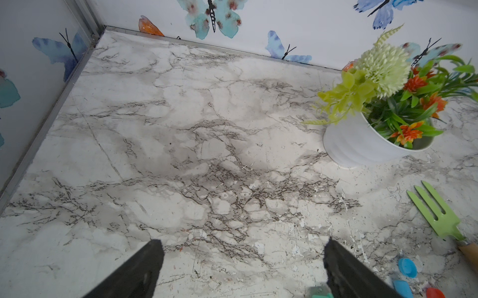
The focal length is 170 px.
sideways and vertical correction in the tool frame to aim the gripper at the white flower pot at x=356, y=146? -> right: 182mm / down: 24mm
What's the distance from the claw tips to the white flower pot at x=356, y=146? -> approx. 256mm
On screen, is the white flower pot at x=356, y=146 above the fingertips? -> yes
